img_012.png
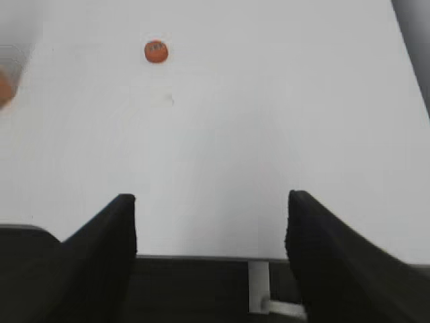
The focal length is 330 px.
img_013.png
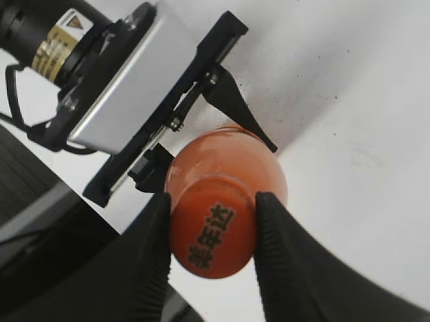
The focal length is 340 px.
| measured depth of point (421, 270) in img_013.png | 34.3 cm |
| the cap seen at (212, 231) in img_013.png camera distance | 10.8 cm |
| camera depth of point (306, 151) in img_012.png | 37.5 cm |
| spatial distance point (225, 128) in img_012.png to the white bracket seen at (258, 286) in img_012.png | 64.6 cm |
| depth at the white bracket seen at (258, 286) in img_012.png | 88.7 cm |
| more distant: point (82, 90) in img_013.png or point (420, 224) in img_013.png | point (420, 224) in img_013.png |
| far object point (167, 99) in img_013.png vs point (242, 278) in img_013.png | point (242, 278) in img_013.png |
